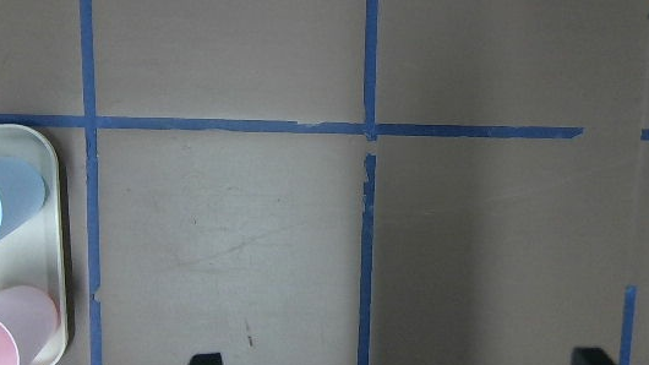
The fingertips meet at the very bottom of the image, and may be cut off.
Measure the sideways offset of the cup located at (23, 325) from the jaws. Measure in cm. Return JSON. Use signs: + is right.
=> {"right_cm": -26.9}
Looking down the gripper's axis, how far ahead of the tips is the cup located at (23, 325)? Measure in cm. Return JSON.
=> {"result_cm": 27.0}
